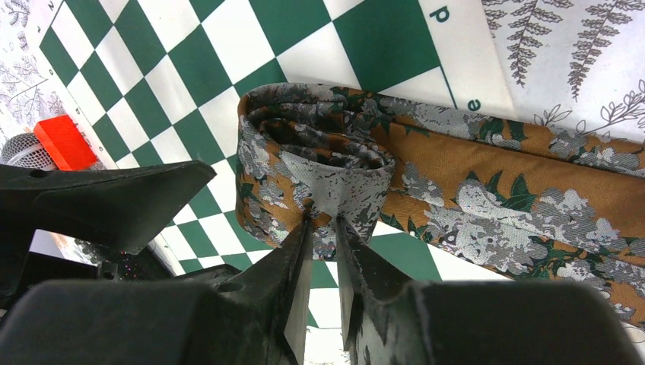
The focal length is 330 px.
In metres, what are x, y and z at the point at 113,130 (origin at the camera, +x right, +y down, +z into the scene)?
(-0.182, -0.048, 0.280)

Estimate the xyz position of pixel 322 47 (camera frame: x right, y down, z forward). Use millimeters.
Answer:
(-2, -66, 155)

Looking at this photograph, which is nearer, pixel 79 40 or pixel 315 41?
pixel 315 41

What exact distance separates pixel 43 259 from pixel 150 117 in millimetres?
119

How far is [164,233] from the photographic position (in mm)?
318

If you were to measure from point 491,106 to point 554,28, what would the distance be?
32 millimetres

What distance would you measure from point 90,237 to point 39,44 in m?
0.212

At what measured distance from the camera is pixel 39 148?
0.308 metres

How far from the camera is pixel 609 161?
11.8 cm

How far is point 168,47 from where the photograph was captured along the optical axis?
204mm

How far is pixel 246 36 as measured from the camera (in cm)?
17.3

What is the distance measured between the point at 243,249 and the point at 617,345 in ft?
0.831

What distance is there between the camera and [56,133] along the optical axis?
0.300 meters

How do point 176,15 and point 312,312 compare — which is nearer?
point 176,15

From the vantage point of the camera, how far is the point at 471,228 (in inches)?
5.92

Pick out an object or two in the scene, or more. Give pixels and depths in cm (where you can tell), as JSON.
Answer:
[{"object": "rust-brown floral tie", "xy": [487, 189]}, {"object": "loose coil", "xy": [319, 144], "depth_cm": 14.5}]

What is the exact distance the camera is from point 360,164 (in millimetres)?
140

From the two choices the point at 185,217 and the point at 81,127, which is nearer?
the point at 185,217
